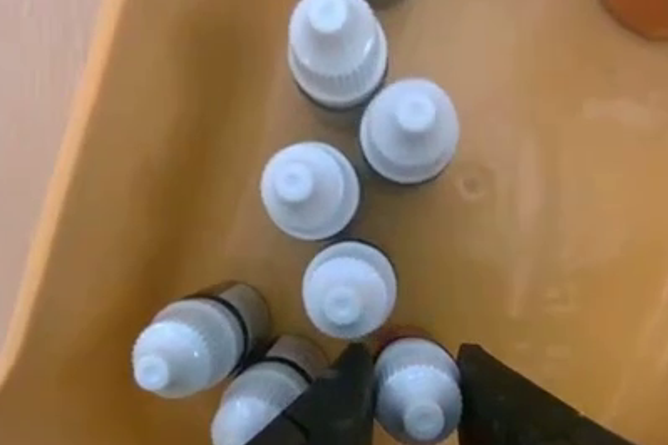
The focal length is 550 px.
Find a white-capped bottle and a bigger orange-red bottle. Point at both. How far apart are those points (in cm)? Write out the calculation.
White-capped bottle: at (205, 333), depth ≈ 9.9 cm
Bigger orange-red bottle: at (665, 14), depth ≈ 11.0 cm
Difference across the image ≈ 11.1 cm
Depth difference = 11.0 - 9.9 = 1.1 cm
Distance = sqrt(difference across the image^2 + depth difference^2) = sqrt(11.1^2 + 1.1^2) = 11.2 cm
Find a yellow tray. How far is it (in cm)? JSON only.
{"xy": [643, 243], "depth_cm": 12.9}
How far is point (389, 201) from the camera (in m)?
0.131
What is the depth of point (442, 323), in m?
0.134
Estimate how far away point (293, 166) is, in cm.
9.2
